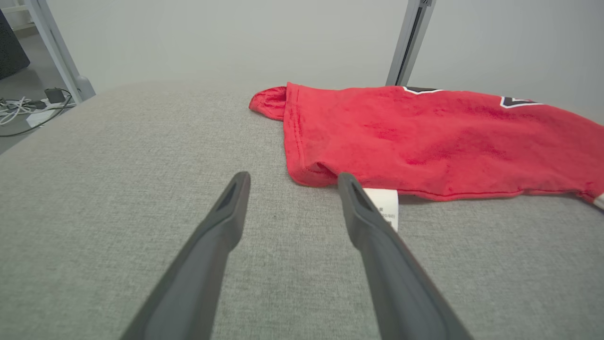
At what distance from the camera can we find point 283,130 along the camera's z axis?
10.32 inches

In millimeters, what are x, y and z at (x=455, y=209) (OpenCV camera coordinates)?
(124, 38, 182)

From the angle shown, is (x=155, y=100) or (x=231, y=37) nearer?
(x=155, y=100)

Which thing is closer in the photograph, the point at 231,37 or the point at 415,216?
the point at 415,216

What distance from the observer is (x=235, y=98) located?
1.101 feet

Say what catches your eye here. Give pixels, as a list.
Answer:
- floor (28, 82)

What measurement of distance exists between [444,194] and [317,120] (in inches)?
5.45

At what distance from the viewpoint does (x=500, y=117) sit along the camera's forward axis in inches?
8.55

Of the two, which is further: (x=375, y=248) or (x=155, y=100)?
(x=155, y=100)

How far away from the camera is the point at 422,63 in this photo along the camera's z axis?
66.0 cm

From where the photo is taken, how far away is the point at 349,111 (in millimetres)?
251

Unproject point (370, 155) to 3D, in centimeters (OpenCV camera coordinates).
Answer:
(5.7, -0.6, 18.9)

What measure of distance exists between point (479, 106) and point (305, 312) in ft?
0.80

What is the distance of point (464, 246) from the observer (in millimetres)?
159

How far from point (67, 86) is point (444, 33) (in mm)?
1201

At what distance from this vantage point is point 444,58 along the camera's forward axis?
0.64m

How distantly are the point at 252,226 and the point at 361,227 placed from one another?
107 millimetres

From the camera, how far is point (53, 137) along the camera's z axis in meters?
0.26
